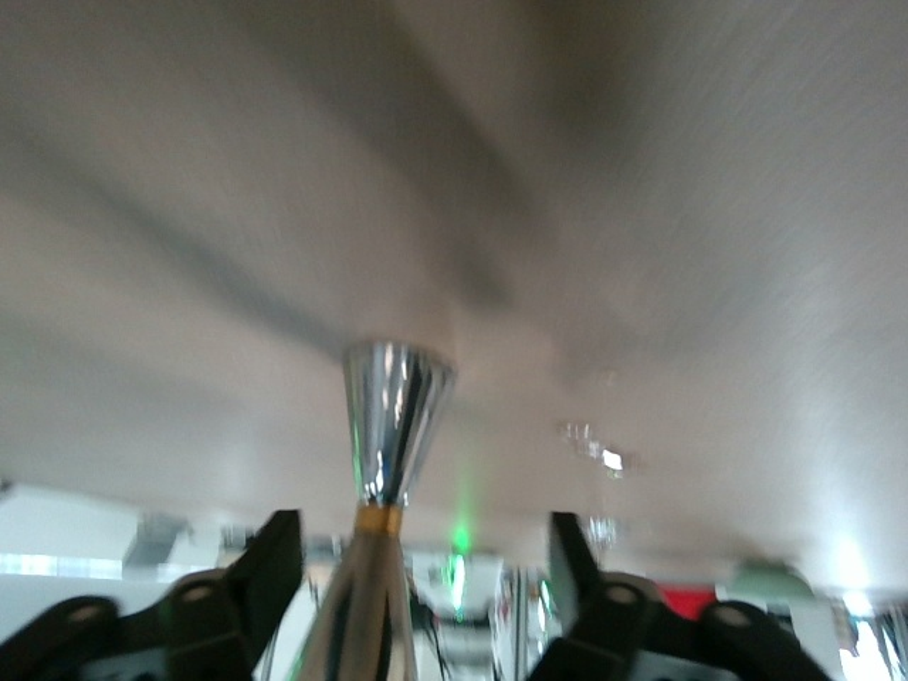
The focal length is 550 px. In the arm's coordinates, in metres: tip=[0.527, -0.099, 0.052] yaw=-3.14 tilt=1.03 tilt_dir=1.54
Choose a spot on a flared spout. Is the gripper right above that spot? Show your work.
Flared spout: pixel (390, 410)
Spot straight below the gripper: (423, 554)
Error right in the picture ≈ -0.014 m
Error up in the picture ≈ 0.006 m
Picture right, in the arm's axes = (cos(yaw), sin(yaw)) = (cos(-3.14), sin(-3.14)) = (-1.000, -0.002)
Picture up, in the arm's axes = (-sin(yaw), cos(yaw)) = (0.002, -1.000)
Move = error right · picture right + error up · picture up = -0.014 · (-1.000, -0.002) + 0.006 · (0.002, -1.000) = (0.014, -0.006) m
New position = tip + move = (0.527, -0.099) + (0.014, -0.006) = (0.541, -0.105) m
Length of the move = √(0.014² + (-0.006)²) = 0.015 m
Lined up (within 0.02 m)? 0.015 < 0.02, so yes
